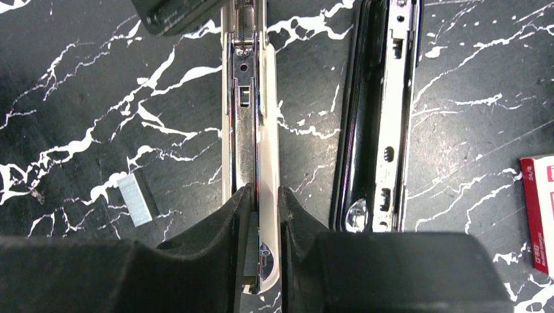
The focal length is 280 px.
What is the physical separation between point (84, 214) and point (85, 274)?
0.187 metres

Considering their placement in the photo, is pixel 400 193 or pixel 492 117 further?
pixel 492 117

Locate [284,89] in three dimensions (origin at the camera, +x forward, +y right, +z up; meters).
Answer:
(0.177, 0.004, 0.044)

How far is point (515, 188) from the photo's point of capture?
170 mm

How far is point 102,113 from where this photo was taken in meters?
0.183

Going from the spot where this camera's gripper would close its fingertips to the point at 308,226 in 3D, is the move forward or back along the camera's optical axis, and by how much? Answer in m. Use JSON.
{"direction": "back", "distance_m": 0.060}

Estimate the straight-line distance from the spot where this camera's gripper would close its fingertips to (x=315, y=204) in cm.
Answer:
4.3

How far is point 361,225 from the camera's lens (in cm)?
16.3

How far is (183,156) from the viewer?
0.592 ft

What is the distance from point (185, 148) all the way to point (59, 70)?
99 millimetres

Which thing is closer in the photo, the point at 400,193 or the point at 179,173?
the point at 400,193

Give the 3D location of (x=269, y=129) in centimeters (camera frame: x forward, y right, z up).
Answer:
(16.5, -0.5, 1.7)

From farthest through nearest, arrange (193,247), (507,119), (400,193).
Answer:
(507,119), (400,193), (193,247)

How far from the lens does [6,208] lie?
0.187 metres

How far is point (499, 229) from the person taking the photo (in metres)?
0.171

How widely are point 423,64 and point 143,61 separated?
176 mm

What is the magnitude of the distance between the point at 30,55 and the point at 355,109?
8.42 inches

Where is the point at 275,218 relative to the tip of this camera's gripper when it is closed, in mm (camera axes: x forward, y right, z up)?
(9, 7, -15)

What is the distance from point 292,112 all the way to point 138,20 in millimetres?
116

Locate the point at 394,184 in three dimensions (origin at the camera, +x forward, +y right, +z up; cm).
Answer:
(14.5, 6.0, -1.3)

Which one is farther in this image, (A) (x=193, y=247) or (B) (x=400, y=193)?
(B) (x=400, y=193)

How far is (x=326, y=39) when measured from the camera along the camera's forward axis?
0.175m

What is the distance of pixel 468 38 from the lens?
6.73 inches

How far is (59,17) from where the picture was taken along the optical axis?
18.4cm

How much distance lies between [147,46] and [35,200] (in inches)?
4.97

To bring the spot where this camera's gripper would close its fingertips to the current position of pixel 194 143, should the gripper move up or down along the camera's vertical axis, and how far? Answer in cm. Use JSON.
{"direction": "up", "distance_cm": 2.8}

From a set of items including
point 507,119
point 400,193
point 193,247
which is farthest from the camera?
point 507,119
